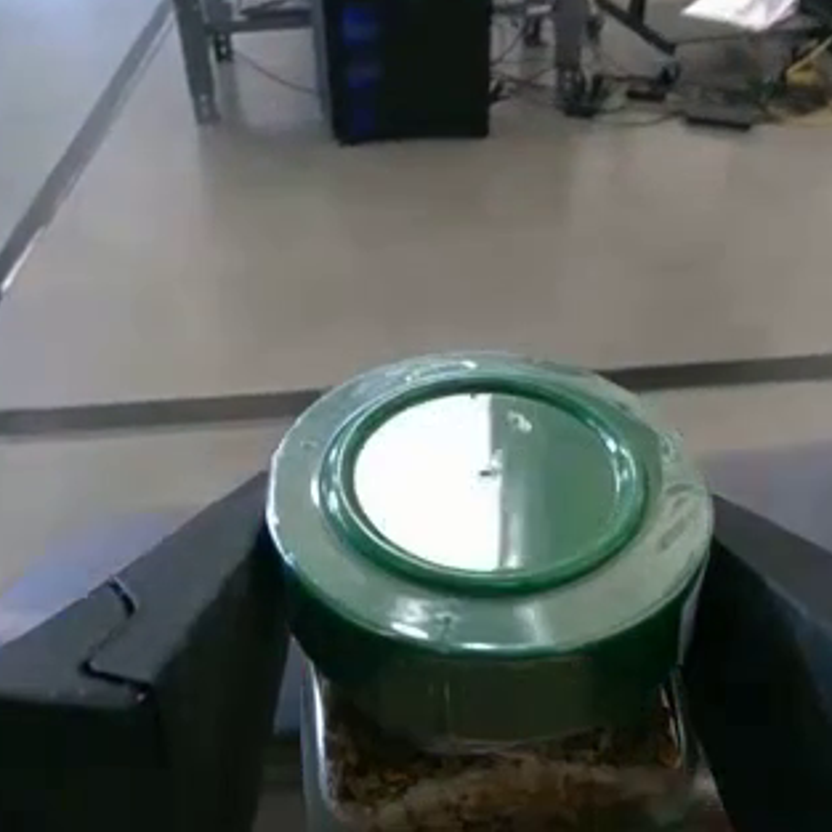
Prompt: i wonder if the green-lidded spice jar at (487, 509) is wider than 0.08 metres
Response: No.

